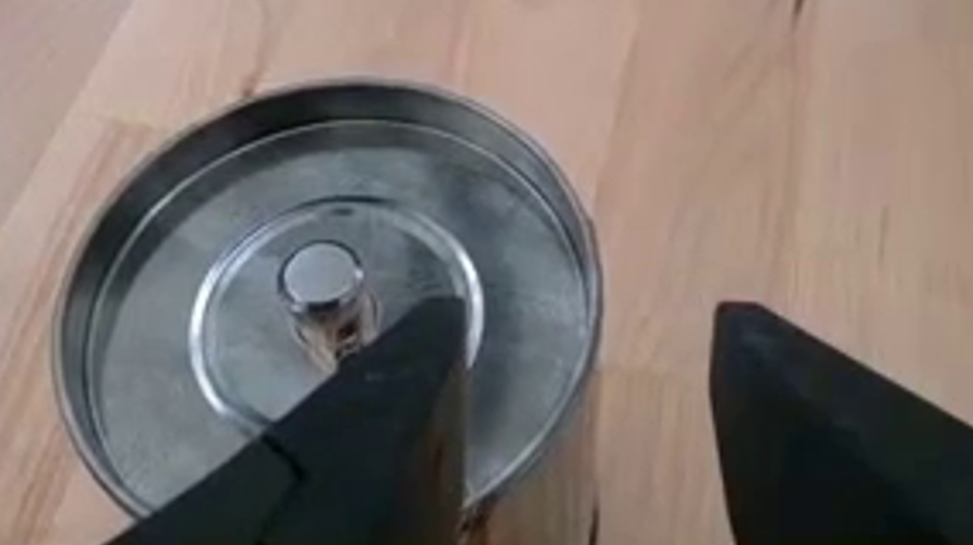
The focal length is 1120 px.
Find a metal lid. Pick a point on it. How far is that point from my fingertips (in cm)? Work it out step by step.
Where the fingertips would meet: at (607, 350), depth ≈ 10.9 cm
Metal lid: at (354, 200), depth ≈ 15.7 cm
Ahead = object depth - fingertip depth = 15.7 - 10.9 = 4.8 cm
Right of the fingertips ≈ -3.1 cm
Down from the fingertips ≈ -1.3 cm
Distance = sqrt(ahead^2 + right^2 + down^2) = sqrt(4.8^2 + (-3.1)^2 + (-1.3)^2) = 5.9 cm
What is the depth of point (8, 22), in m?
0.314
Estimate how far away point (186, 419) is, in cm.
14.1
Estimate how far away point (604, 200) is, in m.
0.265
